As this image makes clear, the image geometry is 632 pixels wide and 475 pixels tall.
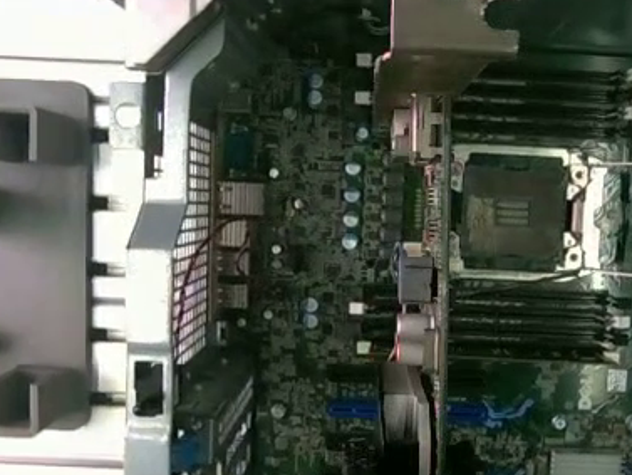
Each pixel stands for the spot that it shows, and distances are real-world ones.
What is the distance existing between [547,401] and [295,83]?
23.3 cm

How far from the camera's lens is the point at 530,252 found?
366mm

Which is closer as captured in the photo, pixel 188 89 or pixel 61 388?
pixel 188 89

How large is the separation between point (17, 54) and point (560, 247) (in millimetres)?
336

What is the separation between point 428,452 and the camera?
0.442 feet

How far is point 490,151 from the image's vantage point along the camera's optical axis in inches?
14.43

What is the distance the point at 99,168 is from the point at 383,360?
7.99 inches

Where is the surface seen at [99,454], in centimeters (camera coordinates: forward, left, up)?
(41.5, 13.3, -13.4)

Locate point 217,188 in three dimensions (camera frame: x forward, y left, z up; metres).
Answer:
(0.352, 0.051, 0.025)

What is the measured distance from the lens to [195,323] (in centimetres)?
32.7

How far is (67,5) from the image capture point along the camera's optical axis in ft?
1.33

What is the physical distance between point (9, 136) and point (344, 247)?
19.1 centimetres

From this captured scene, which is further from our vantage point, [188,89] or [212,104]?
[212,104]

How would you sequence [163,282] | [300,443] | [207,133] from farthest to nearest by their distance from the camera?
[300,443] → [207,133] → [163,282]

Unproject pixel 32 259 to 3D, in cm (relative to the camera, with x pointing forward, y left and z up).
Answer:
(40.8, 16.8, -1.3)

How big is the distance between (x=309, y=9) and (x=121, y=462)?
0.29 metres

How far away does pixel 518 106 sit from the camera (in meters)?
0.36

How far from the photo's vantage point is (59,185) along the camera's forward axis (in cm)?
40.5

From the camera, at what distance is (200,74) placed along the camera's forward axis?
0.25 metres

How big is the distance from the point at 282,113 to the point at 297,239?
0.232 ft

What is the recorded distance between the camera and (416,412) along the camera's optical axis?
0.461 ft

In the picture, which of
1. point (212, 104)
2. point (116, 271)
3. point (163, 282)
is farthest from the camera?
point (116, 271)

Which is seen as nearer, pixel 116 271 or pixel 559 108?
pixel 559 108
